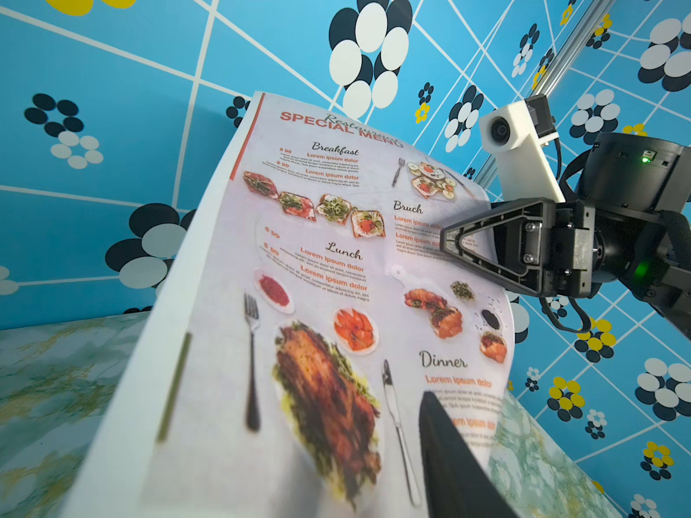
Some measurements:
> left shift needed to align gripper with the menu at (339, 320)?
yes
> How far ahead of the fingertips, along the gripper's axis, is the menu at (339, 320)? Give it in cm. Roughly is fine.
approx. 6 centimeters
